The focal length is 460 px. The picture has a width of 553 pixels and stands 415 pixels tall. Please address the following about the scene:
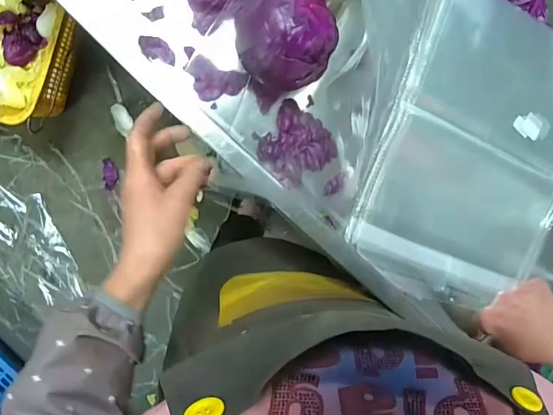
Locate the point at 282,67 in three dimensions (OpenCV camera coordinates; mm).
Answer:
(6, -123, 389)

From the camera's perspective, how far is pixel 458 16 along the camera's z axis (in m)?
0.468

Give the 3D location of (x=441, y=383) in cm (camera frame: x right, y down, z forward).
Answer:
(10.0, 11.0, 25.0)

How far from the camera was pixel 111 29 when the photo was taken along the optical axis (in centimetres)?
42.7

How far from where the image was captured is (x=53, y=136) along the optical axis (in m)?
1.204

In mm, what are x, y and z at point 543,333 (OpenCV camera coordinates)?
(224, 114, 326)

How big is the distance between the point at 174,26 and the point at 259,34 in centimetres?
12.6

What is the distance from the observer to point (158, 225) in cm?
35.1

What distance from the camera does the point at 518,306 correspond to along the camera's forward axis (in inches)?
14.13

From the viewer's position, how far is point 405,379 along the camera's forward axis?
254 millimetres

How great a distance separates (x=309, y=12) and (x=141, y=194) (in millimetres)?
212

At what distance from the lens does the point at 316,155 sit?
471 mm

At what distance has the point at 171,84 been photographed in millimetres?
447

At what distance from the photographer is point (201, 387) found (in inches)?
9.69
